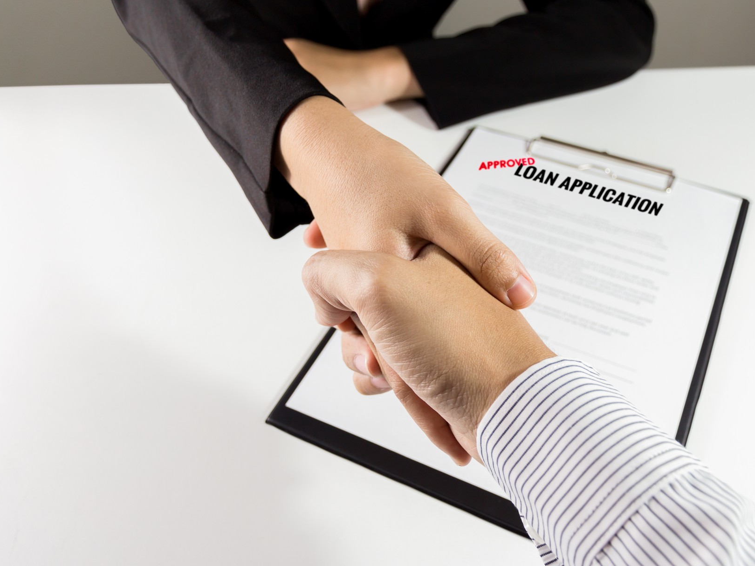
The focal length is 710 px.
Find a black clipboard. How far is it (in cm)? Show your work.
Location: (442, 479)
Edges: (345, 458), (724, 297)
Apparent size = √((724 − 345)² + (458 − 297)²) = 412 px
Real size ≈ 23.4 cm
Depth = focal length × real size / apparent size = 710 × 23.4 / 412 = 40.3 cm
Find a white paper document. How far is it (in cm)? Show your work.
Location: (580, 275)
Edges: (308, 414), (738, 200)
Apparent size = √((738 − 308)² + (414 − 200)²) = 480 px
Real size ≈ 33.5 cm
Depth = focal length × real size / apparent size = 710 × 33.5 / 480 = 49.6 cm
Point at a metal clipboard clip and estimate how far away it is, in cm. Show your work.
Location: (601, 167)
Edges: (528, 142), (673, 181)
Apparent size = √((673 − 528)² + (181 − 142)²) = 150 px
Real size ≈ 12.1 cm
Depth = focal length × real size / apparent size = 710 × 12.1 / 150 = 57.3 cm
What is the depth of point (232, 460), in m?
0.40
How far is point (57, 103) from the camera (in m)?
0.60
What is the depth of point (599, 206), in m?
0.54
